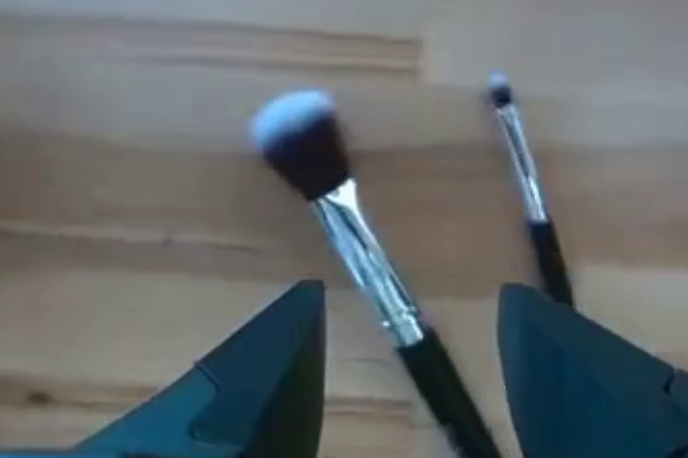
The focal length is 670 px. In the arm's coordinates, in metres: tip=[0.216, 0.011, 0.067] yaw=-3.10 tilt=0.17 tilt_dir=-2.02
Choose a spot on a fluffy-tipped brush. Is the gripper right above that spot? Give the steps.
Fluffy-tipped brush: pixel (357, 260)
Spot straight below the gripper: (380, 222)
Error right in the picture ≈ -0.006 m
Error up in the picture ≈ -0.010 m
Picture right, in the arm's axes = (cos(yaw), sin(yaw)) = (cos(-3.10), sin(-3.10)) = (-0.999, -0.042)
Picture up, in the arm's axes = (-sin(yaw), cos(yaw)) = (0.042, -0.999)
Move = error right × picture right + error up × picture up = -0.006 × (-0.999, -0.042) + (-0.010) × (0.042, -0.999) = (0.006, 0.010) m
New position = tip + move = (0.216, 0.011) + (0.006, 0.010) = (0.222, 0.021) m
Length of the move = √(0.006² + 0.010²) = 0.012 m
Lined up (within 0.02 m)? 0.012 < 0.02, so yes
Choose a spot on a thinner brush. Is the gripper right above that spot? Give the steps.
Thinner brush: pixel (535, 210)
Spot straight below the gripper: (380, 222)
Error right in the picture ≈ 0.040 m
Error up in the picture ≈ 0.003 m
Picture right, in the arm's axes = (cos(yaw), sin(yaw)) = (cos(-3.10), sin(-3.10)) = (-0.999, -0.042)
Picture up, in the arm's axes = (-sin(yaw), cos(yaw)) = (0.042, -0.999)
Move = error right × picture right + error up × picture up = 0.040 × (-0.999, -0.042) + 0.003 × (0.042, -0.999) = (-0.040, -0.005) m
New position = tip + move = (0.216, 0.011) + (-0.040, -0.005) = (0.176, 0.006) m
Length of the move = √((-0.040)² + (-0.005)²) = 0.040 m
Lined up (within 0.02 m)? 0.040 ≥ 0.02, so no
